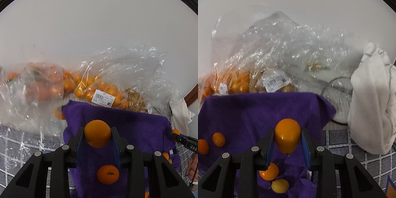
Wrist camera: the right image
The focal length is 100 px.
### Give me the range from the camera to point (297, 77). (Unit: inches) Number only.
8.4

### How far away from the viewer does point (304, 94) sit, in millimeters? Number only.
183

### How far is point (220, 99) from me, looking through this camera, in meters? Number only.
0.208

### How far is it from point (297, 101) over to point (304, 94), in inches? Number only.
0.7

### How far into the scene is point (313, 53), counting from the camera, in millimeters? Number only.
222

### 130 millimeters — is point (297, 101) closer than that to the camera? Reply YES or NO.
NO.

